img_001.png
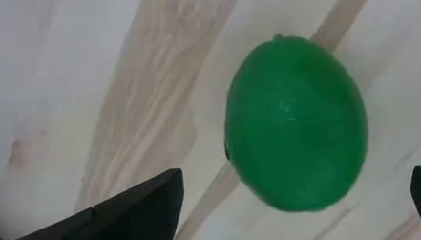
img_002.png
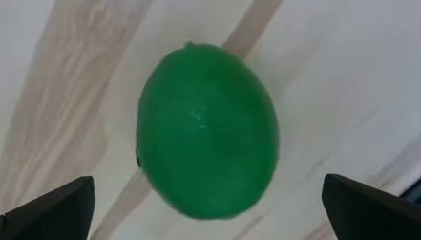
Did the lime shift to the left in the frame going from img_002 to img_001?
no
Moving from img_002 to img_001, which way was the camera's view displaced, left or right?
left
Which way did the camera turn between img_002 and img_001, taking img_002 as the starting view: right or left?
left
